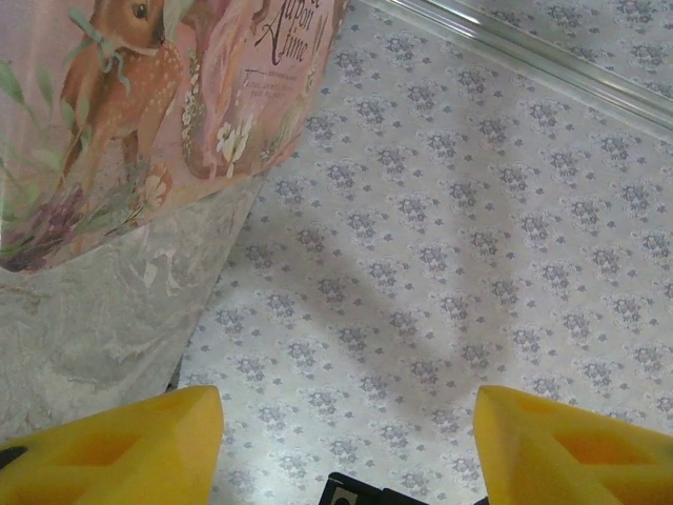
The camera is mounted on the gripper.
Which way, up or down in the image, would the printed deer at column 131, row 23 have to slide to end up at the flower-printed box at column 141, row 105?
(a) down
(b) up
a

For the gripper to line itself up with the flower-printed box at column 141, row 105, does it need to move left or right?
(a) left
(b) right
a

are my fingertips left of the printed deer at column 131, row 23?
(a) No
(b) Yes
a

If the gripper were moved 7 cm forward, would its fingertips stop short of the printed deer at column 131, row 23?
(a) No
(b) Yes
a

